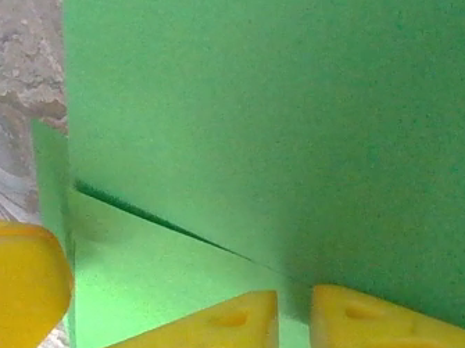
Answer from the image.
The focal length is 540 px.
Question: To reach the green sheet @ (400, 28), how far do I go left or right, up or down, forward or back (metres)? Number only. Positive means right and down and forward.
Answer: (+0.013, -0.051, -0.002)

Question: What's the along-axis gap between the gripper tips and the green paper @ (145, 275) (metres)? Number only.
Answer: 0.024

Question: Lateral offset, tool tip to the green paper @ (145, 275) (metres)? Number only. Count right as positive.
Answer: -0.034

